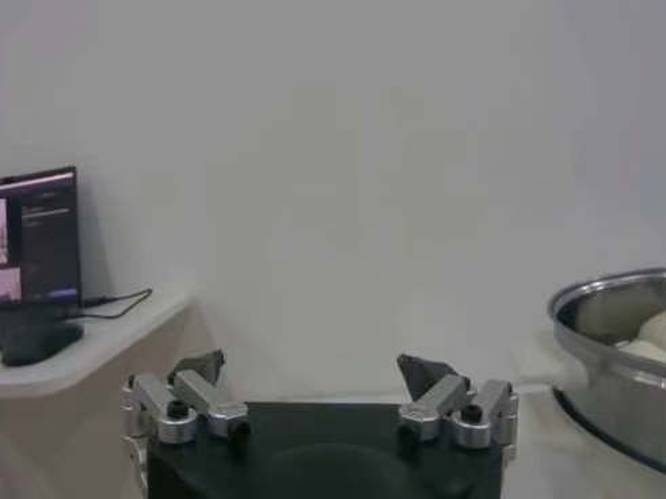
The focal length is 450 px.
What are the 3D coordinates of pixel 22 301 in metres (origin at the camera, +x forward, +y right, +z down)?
(0.745, -0.553, 0.093)

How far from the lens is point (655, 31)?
0.646 metres

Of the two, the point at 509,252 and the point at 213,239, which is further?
the point at 213,239

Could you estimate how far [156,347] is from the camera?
2.629ft

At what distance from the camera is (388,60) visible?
2.263 feet

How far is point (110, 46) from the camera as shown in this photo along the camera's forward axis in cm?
73.9

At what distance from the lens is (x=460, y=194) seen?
702 millimetres

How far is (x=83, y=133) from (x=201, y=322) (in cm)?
40.1

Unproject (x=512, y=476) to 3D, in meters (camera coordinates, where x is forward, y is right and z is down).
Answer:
(0.520, 0.202, 0.258)

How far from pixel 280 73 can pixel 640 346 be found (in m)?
0.591

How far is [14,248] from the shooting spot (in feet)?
2.474

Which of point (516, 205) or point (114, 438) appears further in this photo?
point (114, 438)

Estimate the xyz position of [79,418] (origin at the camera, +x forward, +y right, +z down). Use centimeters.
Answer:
(84.4, -50.6, 33.7)

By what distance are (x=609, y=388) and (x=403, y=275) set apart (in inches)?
16.17

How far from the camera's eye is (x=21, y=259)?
75.0 centimetres

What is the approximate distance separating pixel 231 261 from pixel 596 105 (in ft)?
1.975

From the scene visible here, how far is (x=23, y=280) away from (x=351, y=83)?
2.168 ft

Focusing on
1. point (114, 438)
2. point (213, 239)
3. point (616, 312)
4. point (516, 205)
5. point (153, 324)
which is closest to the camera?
point (616, 312)

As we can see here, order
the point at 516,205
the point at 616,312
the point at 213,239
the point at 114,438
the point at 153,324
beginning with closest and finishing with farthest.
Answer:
the point at 616,312 → the point at 153,324 → the point at 516,205 → the point at 213,239 → the point at 114,438

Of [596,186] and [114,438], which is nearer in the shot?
[596,186]

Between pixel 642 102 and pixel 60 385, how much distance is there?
2.725 feet

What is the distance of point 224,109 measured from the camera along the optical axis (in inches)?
28.71

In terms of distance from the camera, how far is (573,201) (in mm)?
684
